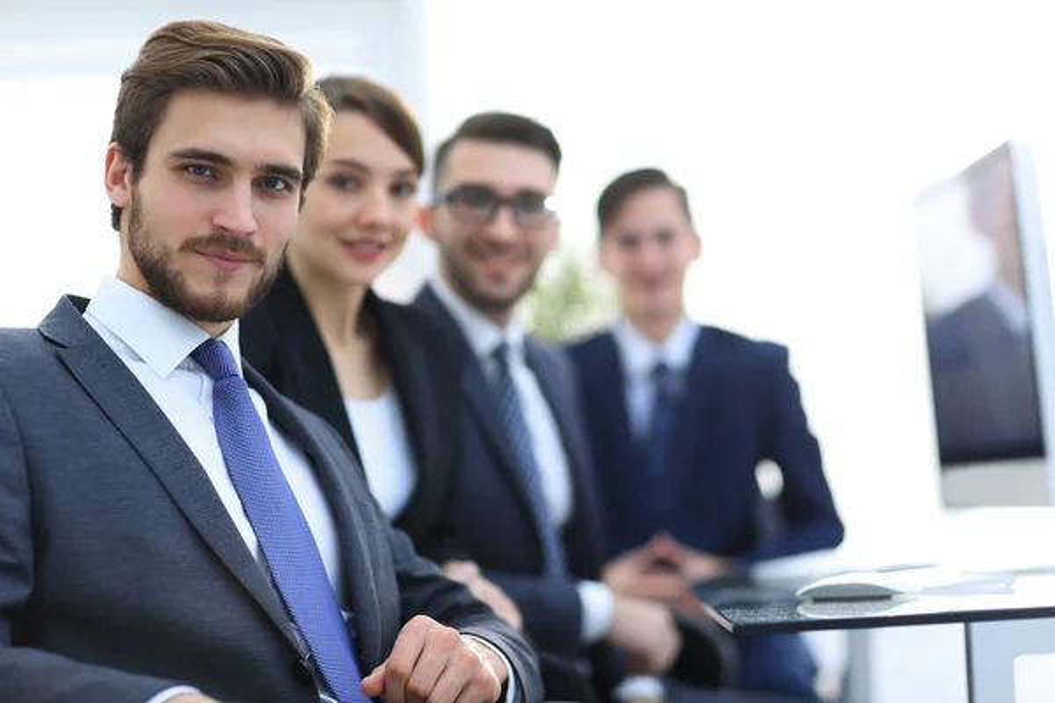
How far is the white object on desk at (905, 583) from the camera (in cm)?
184.6
